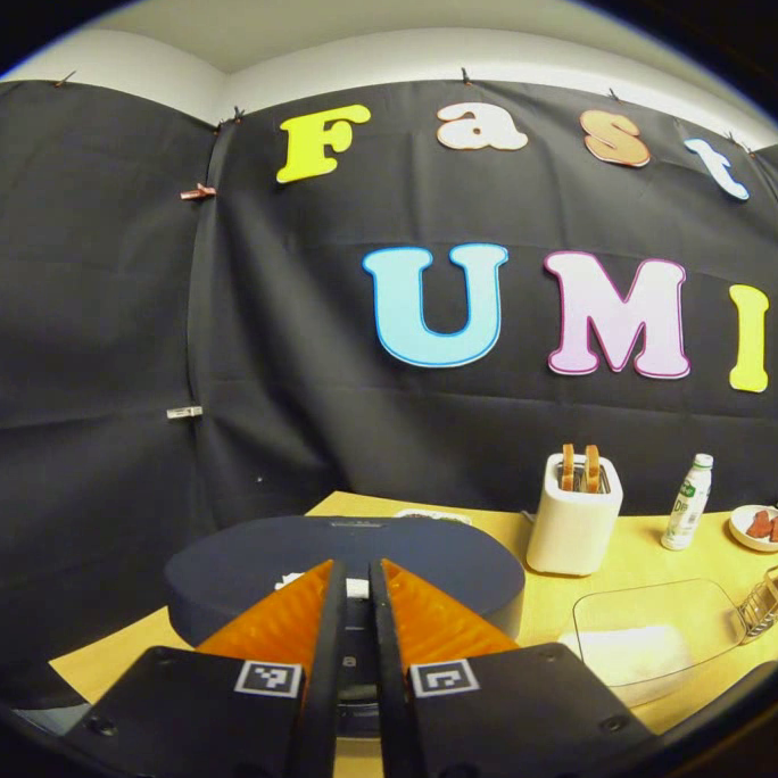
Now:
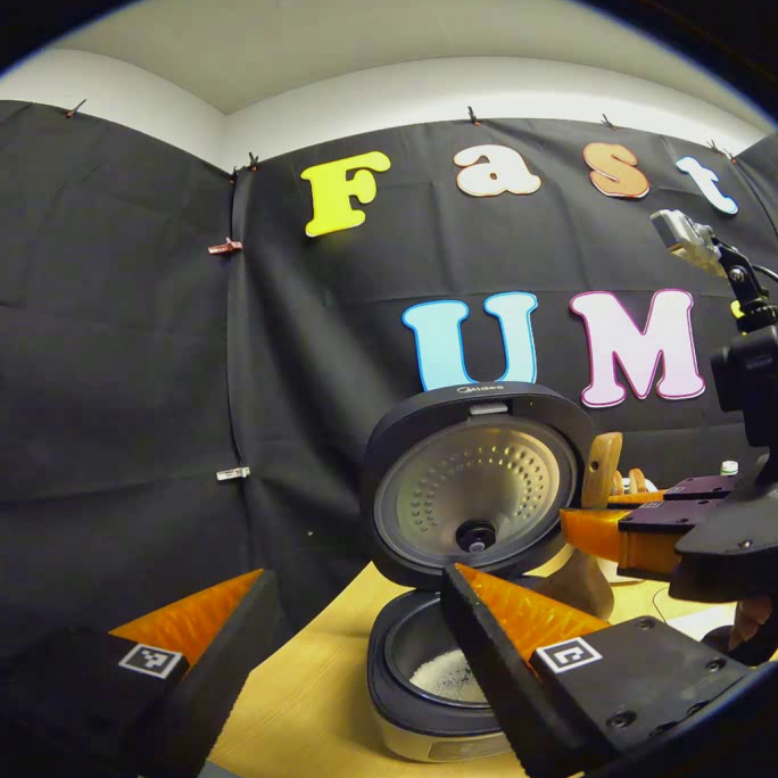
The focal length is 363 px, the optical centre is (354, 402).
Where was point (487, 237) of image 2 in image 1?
[462, 188]
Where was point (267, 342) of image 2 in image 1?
[229, 285]
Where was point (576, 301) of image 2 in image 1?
[551, 260]
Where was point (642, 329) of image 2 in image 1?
[623, 297]
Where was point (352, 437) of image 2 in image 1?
[303, 382]
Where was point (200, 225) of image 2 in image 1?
[174, 173]
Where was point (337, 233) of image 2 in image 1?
[307, 180]
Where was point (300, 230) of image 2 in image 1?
[272, 176]
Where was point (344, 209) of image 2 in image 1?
[317, 157]
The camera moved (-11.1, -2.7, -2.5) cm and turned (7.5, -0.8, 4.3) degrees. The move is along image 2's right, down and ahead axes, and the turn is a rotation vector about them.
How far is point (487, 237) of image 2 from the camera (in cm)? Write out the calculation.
Match in image 1: (462, 188)
Lens distortion: too large to triangulate
Depth ≈ 79.2 cm
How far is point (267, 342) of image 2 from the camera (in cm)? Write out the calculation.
Match in image 1: (229, 285)
Lens distortion: too large to triangulate
Depth ≈ 98.9 cm
